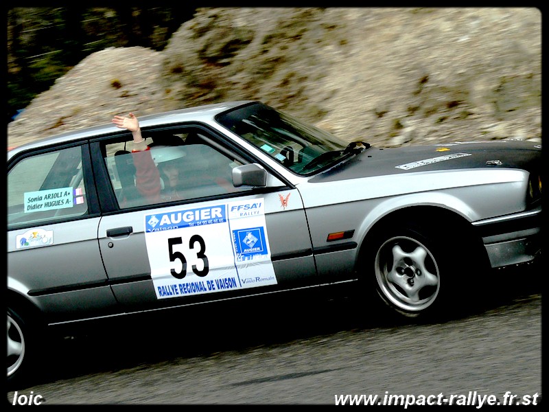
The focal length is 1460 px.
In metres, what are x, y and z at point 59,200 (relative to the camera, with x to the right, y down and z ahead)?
(-1.68, -0.05, 11.43)

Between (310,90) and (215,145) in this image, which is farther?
(310,90)

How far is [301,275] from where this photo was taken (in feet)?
34.3

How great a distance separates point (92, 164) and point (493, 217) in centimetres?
326

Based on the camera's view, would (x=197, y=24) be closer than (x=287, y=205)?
No

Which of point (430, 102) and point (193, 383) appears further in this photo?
point (430, 102)

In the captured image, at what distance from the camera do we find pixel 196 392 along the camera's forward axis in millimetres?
9664

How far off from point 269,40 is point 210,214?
14172mm

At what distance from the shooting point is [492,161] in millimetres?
10445

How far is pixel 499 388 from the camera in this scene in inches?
315

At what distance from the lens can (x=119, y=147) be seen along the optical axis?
11453 millimetres

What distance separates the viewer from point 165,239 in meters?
10.7

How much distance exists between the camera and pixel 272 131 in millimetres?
11633

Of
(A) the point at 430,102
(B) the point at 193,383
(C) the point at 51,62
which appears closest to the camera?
(B) the point at 193,383

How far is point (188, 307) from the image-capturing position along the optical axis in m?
10.8

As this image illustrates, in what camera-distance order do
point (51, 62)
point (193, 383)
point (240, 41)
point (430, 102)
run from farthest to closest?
point (51, 62) → point (240, 41) → point (430, 102) → point (193, 383)

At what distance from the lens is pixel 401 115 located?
19750 mm

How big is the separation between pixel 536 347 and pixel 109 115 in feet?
59.2

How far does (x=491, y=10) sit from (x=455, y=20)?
2.56 feet

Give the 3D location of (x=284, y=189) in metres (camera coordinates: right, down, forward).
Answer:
(0.07, -0.12, 10.58)

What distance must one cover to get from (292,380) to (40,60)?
22225mm

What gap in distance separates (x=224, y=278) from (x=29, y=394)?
1860 millimetres

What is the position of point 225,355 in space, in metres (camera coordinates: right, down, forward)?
(-0.37, 1.13, 11.11)
